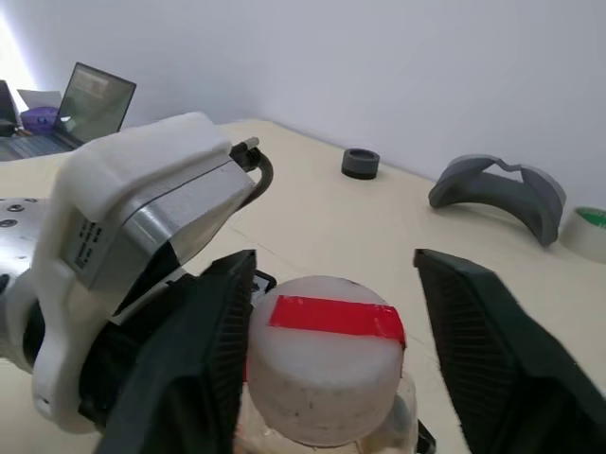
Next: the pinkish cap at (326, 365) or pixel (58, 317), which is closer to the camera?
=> the pinkish cap at (326, 365)
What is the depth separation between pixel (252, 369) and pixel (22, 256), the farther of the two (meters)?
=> 0.052 meters
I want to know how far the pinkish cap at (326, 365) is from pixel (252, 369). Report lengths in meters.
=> 0.019 meters
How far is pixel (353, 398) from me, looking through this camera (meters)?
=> 0.083 meters
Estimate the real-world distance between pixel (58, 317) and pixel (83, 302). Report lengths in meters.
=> 0.012 meters
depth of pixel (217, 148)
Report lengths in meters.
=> 0.104 meters
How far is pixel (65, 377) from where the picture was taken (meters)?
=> 0.119 meters
